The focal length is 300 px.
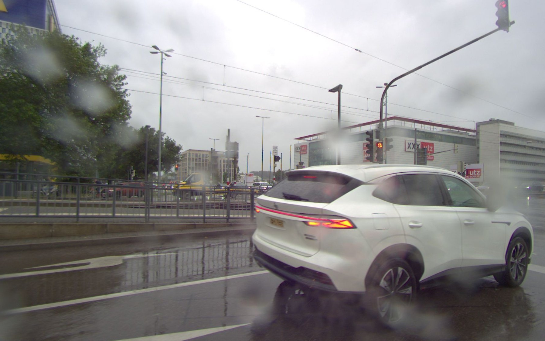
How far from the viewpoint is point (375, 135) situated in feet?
43.0

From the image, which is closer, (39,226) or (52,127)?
(39,226)

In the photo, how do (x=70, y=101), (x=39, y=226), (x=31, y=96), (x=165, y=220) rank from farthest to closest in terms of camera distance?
(x=31, y=96)
(x=70, y=101)
(x=165, y=220)
(x=39, y=226)

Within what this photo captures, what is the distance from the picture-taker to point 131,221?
6.97m

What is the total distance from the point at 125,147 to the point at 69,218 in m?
48.2

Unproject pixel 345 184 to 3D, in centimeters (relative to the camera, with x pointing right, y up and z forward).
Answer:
(73, -13, 301)

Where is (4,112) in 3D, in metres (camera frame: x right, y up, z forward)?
(-24.58, 5.12, 27.52)

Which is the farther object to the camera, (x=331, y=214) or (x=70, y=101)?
(x=70, y=101)

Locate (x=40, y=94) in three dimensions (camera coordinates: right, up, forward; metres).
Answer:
(-22.52, 7.06, 29.12)

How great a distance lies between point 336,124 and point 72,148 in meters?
29.5

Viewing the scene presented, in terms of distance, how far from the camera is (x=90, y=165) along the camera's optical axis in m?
32.4

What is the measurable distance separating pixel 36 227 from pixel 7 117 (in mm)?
30534

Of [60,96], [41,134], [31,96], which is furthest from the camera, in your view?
[31,96]

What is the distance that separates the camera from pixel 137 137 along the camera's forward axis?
52.9m

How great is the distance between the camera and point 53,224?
6212 mm

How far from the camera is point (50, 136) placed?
102 feet

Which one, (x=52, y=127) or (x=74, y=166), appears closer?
(x=52, y=127)

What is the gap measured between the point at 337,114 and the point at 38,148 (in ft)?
109

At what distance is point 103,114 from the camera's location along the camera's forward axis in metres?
31.7

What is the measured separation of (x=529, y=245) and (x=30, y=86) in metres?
38.1

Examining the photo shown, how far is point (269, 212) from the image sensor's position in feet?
11.0

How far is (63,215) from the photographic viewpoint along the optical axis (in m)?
6.57

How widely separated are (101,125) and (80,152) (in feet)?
12.4
